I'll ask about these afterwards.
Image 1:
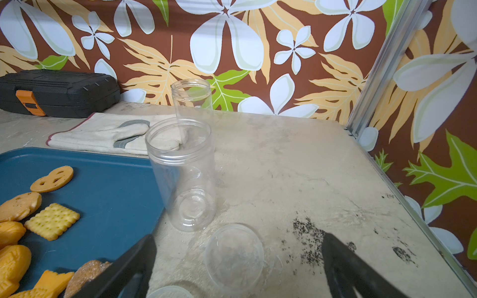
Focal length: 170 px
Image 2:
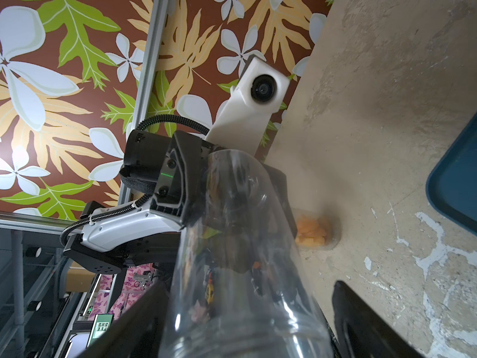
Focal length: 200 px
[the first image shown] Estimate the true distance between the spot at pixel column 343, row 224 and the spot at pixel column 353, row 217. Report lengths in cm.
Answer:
approx. 2.3 cm
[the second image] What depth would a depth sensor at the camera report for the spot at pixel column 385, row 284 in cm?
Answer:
approx. 26.9 cm
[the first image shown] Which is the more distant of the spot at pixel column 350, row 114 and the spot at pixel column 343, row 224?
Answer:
the spot at pixel column 350, row 114
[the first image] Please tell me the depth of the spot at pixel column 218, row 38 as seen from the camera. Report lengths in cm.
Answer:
approx. 40.8 cm
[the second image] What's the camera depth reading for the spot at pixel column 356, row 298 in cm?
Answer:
approx. 7.9 cm
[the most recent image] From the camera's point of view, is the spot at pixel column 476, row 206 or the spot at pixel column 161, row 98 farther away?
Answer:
the spot at pixel column 161, row 98
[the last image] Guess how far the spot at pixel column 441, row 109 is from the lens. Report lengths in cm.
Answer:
approx. 24.9 cm
